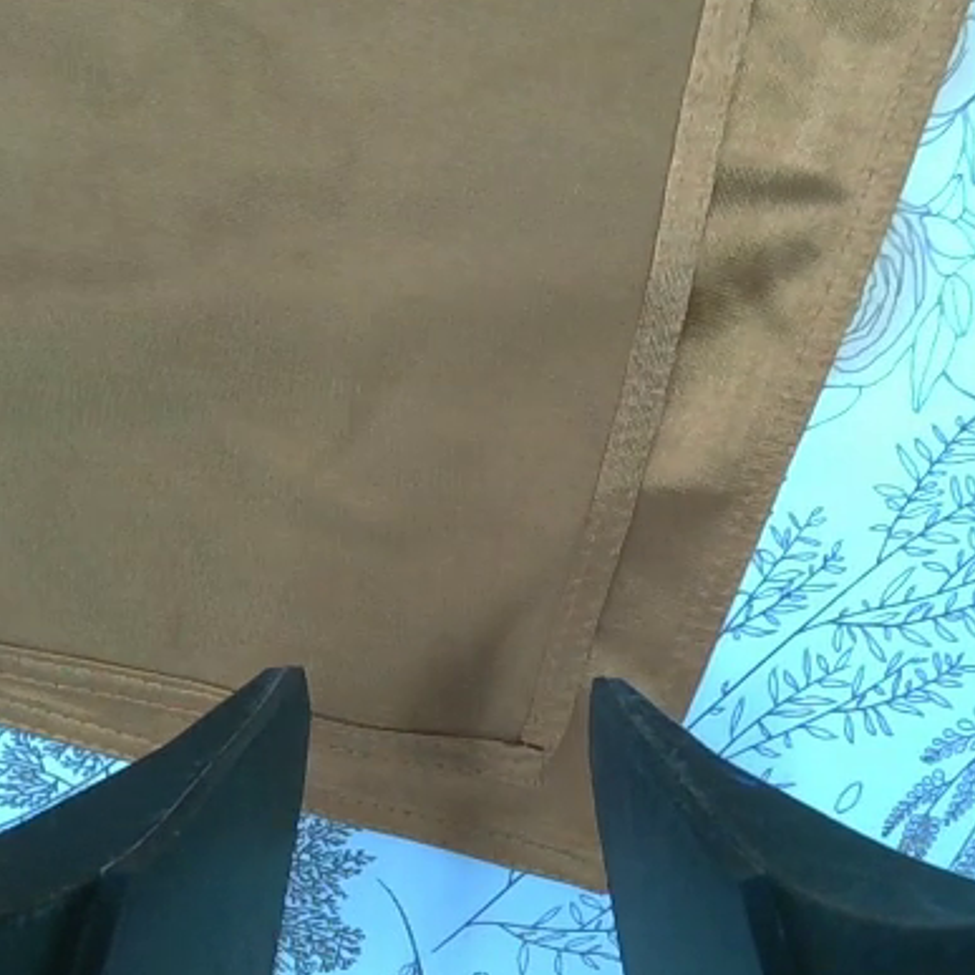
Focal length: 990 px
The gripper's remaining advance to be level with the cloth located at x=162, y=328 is 71 mm.
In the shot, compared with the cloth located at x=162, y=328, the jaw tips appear lower.
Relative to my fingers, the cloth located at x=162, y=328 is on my left.
